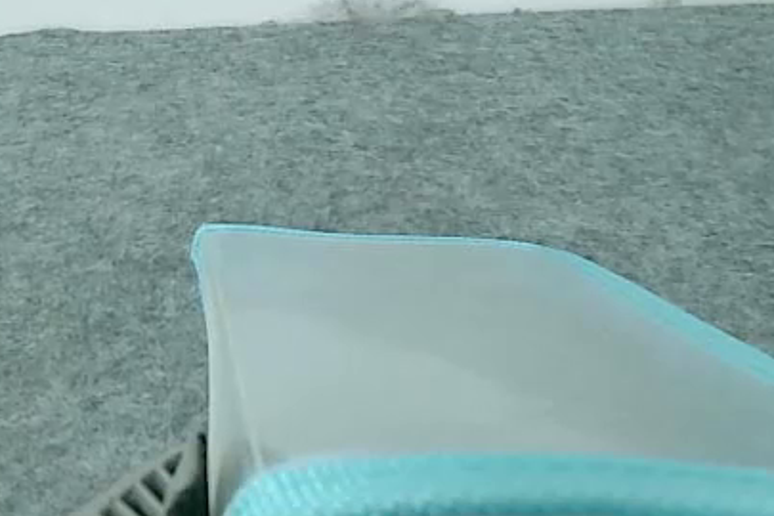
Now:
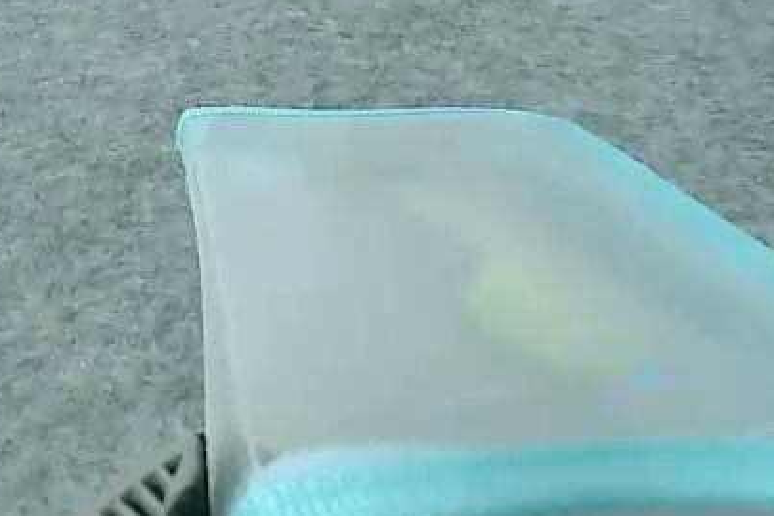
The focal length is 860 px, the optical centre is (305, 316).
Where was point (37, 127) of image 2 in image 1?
[68, 222]
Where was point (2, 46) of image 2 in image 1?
[39, 144]
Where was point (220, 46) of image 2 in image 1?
[243, 153]
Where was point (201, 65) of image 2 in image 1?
[225, 170]
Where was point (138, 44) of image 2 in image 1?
[167, 148]
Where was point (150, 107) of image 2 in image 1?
[175, 208]
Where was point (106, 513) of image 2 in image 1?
on the gripper
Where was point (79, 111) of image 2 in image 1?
[108, 209]
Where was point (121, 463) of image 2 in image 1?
out of view
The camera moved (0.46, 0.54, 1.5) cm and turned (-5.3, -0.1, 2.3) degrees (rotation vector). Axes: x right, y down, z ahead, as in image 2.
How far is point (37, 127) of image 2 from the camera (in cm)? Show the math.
In image 1: (68, 222)
Lens distortion: small
With the camera's turn undone = (68, 222) rotated by (5.3, 0.1, -2.3) degrees = (61, 150)
Parallax in x = 61 - 37 = 24 px
Pixels from centre = 61 - 305 = -244 px
Depth = (focal length × move right - pixels from centre × move ahead) / parallax = (860 × 0.46 - (-244) × 1.5) / 24 = (395.6 - (-366)) / 24 = 761.6 / 24 = 31.7 cm
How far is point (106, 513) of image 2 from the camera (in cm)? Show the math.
In image 1: it moves with the camera, so can't triangulate
Depth by eye ≈ 11.0 cm
